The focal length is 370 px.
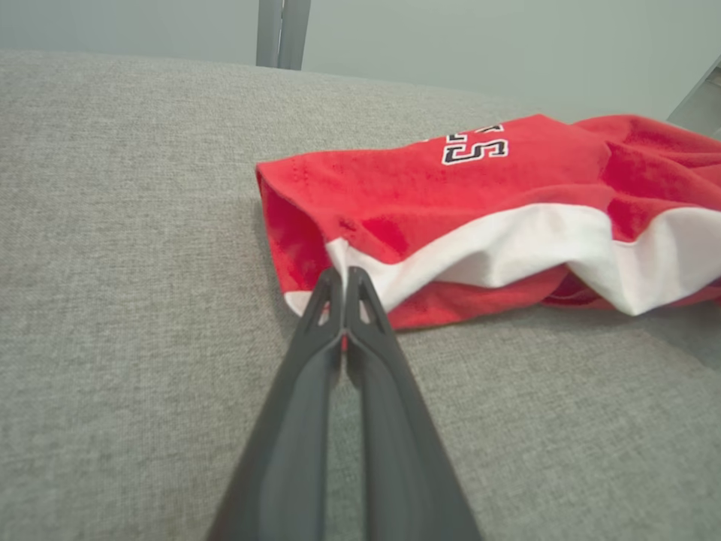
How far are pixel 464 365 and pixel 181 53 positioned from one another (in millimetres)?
559

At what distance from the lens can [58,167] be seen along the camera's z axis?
131 mm

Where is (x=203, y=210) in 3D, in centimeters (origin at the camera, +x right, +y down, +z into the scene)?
(-6.0, -2.3, 13.7)

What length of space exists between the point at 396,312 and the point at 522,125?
96 mm

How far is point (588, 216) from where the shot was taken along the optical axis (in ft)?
0.412

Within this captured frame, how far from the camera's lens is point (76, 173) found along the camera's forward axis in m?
0.132

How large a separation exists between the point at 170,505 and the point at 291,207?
8.7 centimetres

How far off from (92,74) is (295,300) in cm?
19.4

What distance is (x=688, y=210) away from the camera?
14.5 centimetres

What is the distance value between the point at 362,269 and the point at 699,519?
0.425 feet

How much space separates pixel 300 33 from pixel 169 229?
51.5 cm

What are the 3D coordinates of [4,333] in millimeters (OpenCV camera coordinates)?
(-96, 17, 90)

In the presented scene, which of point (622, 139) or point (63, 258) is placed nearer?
point (63, 258)

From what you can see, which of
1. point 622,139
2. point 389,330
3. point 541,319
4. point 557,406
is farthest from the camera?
point 622,139

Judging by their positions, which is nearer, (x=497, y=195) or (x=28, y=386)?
(x=28, y=386)

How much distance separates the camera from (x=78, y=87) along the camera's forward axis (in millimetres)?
174

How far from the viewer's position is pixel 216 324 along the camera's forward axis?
4.29 inches

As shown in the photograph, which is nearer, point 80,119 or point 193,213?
point 193,213

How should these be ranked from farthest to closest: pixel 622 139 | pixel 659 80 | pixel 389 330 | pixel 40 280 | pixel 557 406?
pixel 659 80, pixel 622 139, pixel 557 406, pixel 40 280, pixel 389 330

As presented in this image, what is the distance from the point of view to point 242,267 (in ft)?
0.410

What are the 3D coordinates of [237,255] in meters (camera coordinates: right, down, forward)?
(-0.044, -0.006, 0.127)

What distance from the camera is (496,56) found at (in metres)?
0.656

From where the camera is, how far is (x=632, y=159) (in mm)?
167
